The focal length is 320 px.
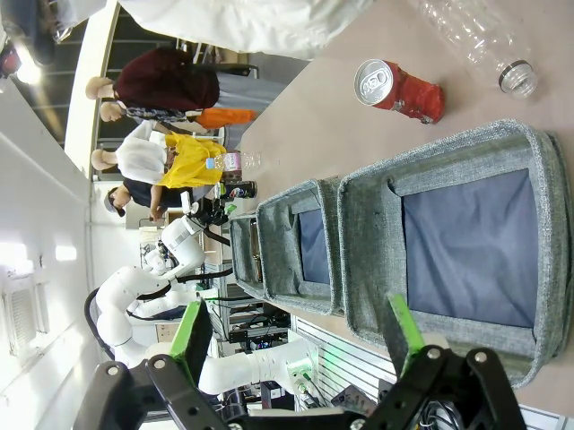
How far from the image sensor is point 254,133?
1.071 meters

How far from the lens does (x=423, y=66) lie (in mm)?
383

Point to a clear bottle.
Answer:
(481, 41)

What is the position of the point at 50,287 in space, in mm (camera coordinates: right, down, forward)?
(-2739, 758, 2990)

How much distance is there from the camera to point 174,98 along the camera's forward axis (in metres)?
1.937

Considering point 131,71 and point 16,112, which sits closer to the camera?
point 131,71

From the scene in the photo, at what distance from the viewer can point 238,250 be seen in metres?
1.038

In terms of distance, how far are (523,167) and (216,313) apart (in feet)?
7.894

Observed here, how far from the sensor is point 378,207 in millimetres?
457

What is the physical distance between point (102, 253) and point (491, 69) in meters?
5.923

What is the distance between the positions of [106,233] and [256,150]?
514.2 centimetres

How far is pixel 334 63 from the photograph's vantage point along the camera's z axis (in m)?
0.588

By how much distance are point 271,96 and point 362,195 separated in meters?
2.234

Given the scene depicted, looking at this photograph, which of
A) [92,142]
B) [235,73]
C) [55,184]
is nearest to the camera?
[235,73]

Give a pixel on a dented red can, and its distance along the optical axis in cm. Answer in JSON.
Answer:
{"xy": [402, 90], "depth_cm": 31.7}

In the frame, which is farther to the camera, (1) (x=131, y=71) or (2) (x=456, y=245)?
(1) (x=131, y=71)

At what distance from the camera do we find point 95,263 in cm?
493.5

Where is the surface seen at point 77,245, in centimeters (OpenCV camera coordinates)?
(-321.9, 36.0, 424.0)

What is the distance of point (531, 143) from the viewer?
0.189 m
